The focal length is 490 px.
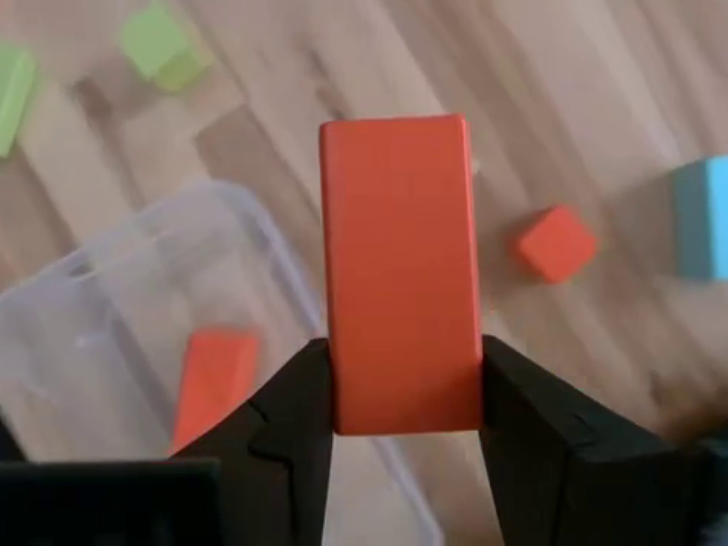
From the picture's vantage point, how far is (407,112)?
0.278 m

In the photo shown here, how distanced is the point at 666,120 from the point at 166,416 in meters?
0.331

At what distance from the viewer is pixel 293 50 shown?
0.915ft

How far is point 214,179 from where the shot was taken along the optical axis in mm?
282

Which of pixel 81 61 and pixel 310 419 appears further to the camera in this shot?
pixel 81 61

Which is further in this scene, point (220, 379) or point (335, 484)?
point (335, 484)

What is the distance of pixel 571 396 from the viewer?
7.7 cm

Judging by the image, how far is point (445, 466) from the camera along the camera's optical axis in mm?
284

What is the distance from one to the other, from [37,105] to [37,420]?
0.188 m

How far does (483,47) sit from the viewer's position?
10.86 inches

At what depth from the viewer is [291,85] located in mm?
279

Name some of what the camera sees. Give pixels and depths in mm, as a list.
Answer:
- red-orange bar [401,260]: 96 mm

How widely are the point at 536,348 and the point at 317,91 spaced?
0.191 meters

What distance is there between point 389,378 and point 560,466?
3.7cm

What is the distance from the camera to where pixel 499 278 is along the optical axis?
0.918 ft

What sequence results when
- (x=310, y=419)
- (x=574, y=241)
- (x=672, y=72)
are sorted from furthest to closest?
(x=672, y=72), (x=574, y=241), (x=310, y=419)

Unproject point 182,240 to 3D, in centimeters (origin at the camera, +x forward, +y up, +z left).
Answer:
(28.4, 1.9, 10.5)

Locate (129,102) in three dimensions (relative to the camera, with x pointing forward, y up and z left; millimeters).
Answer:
(282, 99, 136)
